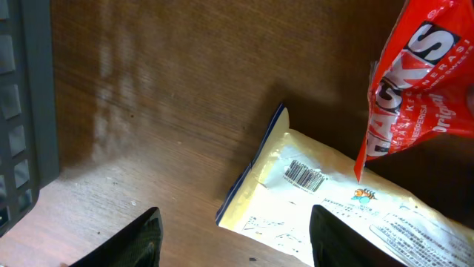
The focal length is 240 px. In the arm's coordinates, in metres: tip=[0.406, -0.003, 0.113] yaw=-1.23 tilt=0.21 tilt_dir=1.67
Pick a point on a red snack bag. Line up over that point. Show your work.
Red snack bag: at (420, 96)
Where the gripper would land: (265, 118)
Offset right in the image ≈ 0.093 m
Offset up in the image ≈ 0.035 m
Image right, in the arm's axes = (cos(yaw), sin(yaw)) = (cos(-1.23), sin(-1.23)) = (0.334, -0.942)
Image up, in the arm's axes = (-sin(yaw), cos(yaw)) = (0.942, 0.334)
Move = offset right · image right + offset up · image up = 0.093 · (0.334, -0.942) + 0.035 · (0.942, 0.334) = (0.064, -0.076) m
Goal = tip + move = (0.406, -0.003) + (0.064, -0.076) = (0.470, -0.079) m
Distance to move = √(0.064² + (-0.076)²) = 0.099 m
Lined up already (within 0.02 m)? 0.099 ≥ 0.02, so no
